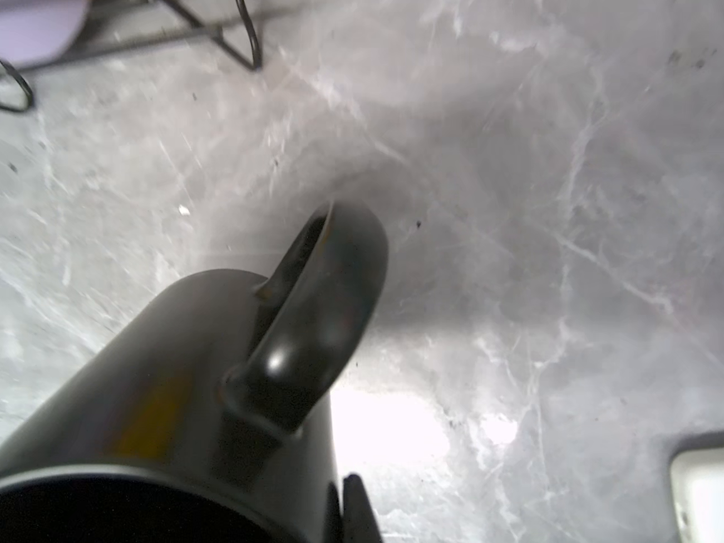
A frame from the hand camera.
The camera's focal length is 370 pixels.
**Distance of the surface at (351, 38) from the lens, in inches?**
It's about 7.9 inches away.

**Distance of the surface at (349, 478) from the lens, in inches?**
It's about 3.5 inches away.

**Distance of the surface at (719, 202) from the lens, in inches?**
It's about 7.4 inches away.

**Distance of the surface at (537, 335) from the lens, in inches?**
It's about 7.7 inches away.

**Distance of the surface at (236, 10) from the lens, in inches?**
It's about 8.1 inches away.

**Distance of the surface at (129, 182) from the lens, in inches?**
It's about 8.4 inches away.

